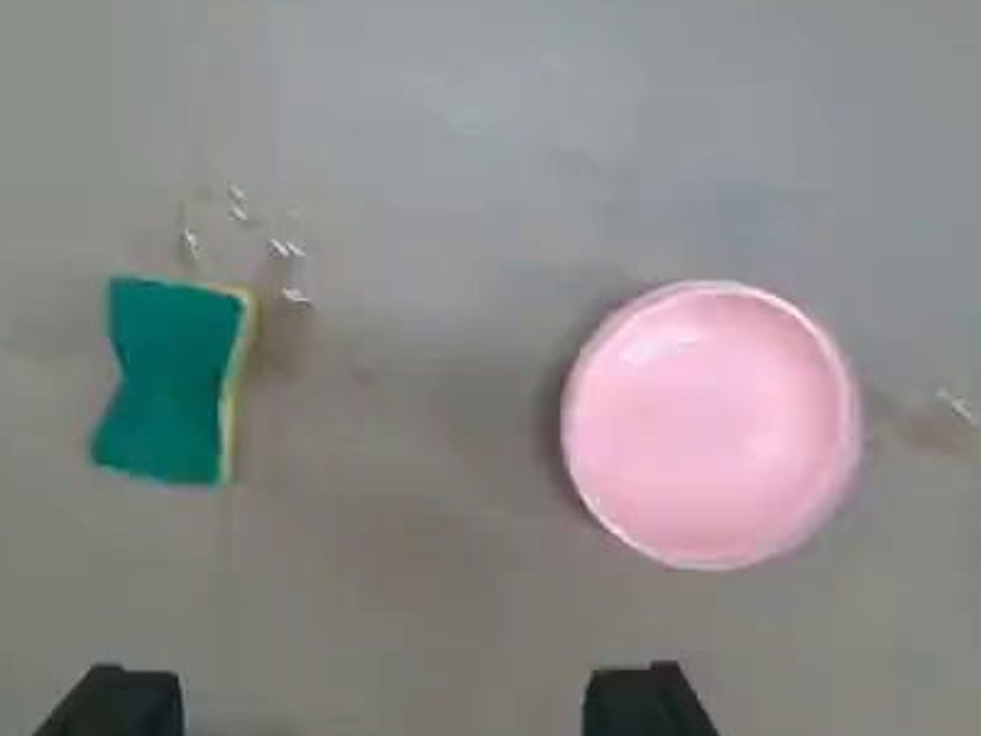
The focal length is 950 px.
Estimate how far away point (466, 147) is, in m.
0.474
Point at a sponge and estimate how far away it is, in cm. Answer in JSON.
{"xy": [179, 338], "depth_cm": 46.7}
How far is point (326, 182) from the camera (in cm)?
47.9
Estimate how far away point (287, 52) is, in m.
0.467
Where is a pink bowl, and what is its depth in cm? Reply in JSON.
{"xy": [713, 407], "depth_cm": 48.7}
